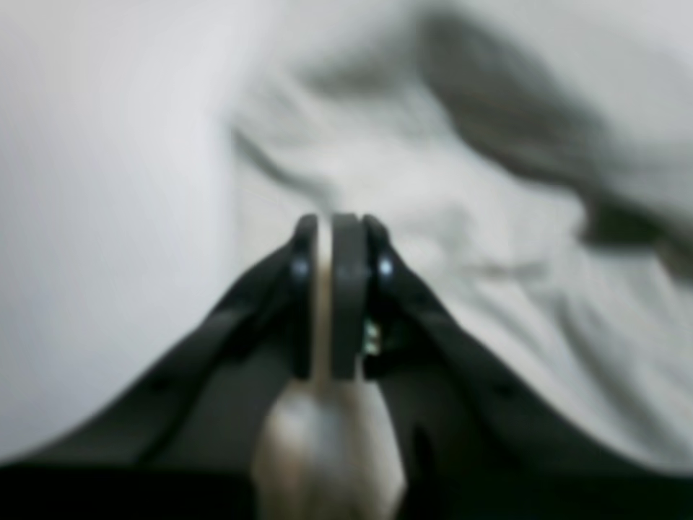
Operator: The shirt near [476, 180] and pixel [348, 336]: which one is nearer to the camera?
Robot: Looking at the shirt near [476, 180] and pixel [348, 336], what sits nearer the lens is pixel [348, 336].
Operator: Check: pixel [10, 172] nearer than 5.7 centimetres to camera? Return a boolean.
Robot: False
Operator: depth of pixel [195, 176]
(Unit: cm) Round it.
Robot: From the viewpoint of this photo, pixel [195, 176] is 15 centimetres away.
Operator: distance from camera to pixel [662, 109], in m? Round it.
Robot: The distance from the camera to pixel [662, 109] is 0.17 metres.
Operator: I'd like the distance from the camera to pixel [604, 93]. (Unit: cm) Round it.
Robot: From the lens, pixel [604, 93] is about 17 centimetres away.
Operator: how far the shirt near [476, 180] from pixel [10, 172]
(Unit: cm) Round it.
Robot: As the crow flies, the shirt near [476, 180] to pixel [10, 172] is 18 centimetres.
